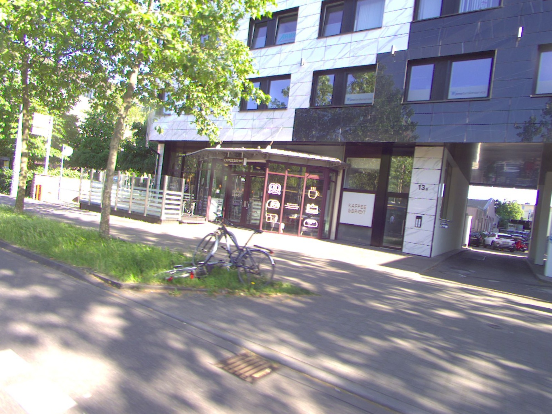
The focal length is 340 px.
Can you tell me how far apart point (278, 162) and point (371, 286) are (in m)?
8.84

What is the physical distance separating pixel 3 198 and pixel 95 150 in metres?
21.3

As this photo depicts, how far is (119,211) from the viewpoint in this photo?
1690cm

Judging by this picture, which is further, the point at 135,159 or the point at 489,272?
the point at 135,159

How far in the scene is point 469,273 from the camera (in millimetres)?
10789

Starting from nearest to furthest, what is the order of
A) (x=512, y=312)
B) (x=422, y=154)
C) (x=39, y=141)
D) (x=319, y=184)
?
1. (x=512, y=312)
2. (x=422, y=154)
3. (x=319, y=184)
4. (x=39, y=141)

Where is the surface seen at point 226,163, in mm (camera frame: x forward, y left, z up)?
(16094, 2275, 1941)

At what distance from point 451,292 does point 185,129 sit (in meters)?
16.6

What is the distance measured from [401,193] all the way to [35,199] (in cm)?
2178

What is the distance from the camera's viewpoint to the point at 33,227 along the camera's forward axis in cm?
807

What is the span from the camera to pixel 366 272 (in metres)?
8.62

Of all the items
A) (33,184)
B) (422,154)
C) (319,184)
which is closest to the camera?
(422,154)

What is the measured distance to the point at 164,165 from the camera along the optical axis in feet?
73.6

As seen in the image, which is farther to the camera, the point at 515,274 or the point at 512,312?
the point at 515,274

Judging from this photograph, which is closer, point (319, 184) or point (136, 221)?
point (319, 184)

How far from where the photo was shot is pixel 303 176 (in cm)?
1485

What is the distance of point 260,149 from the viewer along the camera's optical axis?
17924 mm

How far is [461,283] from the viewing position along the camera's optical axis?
337 inches

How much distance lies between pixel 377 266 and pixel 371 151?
256 inches

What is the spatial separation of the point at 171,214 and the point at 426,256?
37.6 ft

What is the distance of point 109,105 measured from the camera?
13567 mm

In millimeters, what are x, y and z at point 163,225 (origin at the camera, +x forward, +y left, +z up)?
(15064, 4847, -790)

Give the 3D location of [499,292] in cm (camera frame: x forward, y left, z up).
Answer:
(789, -544, -199)
